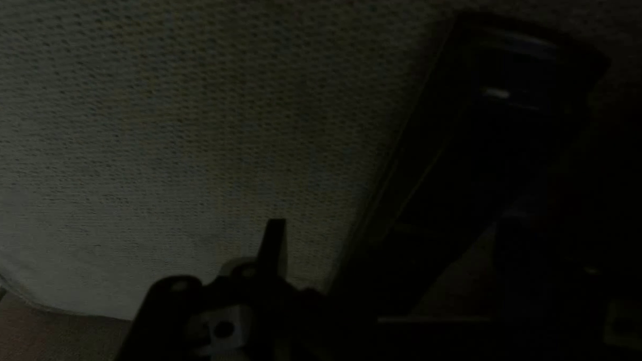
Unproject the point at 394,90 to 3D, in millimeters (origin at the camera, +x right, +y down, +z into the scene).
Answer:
(27, -33, 142)

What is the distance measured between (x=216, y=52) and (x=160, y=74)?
0.084 feet

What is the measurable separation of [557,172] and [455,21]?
8.1 centimetres

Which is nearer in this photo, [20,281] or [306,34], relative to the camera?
[306,34]

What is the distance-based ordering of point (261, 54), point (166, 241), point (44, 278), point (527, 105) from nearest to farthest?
point (527, 105)
point (261, 54)
point (166, 241)
point (44, 278)

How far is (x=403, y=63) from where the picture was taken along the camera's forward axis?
0.134 metres

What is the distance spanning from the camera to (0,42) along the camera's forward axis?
14.5cm

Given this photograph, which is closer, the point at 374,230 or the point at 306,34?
the point at 306,34

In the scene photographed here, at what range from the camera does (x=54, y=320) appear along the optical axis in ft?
1.233

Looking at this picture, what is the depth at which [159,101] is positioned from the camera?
6.10 inches

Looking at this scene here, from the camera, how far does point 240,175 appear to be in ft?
0.591

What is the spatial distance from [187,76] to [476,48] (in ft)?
0.331

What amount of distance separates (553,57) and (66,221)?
249mm

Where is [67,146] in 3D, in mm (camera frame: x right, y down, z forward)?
(-117, -16, 179)

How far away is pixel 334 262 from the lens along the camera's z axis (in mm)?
224

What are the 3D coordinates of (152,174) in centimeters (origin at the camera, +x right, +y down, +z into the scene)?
(-8.0, -0.3, 18.5)

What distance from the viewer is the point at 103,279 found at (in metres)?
0.279

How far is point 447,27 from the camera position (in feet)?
0.408

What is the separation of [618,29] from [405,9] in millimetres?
65

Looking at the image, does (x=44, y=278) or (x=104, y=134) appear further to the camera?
(x=44, y=278)

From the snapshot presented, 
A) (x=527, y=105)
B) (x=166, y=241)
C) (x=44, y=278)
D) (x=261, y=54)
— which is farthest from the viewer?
(x=44, y=278)

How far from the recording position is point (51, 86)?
0.156m

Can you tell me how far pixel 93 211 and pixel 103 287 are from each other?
0.356ft
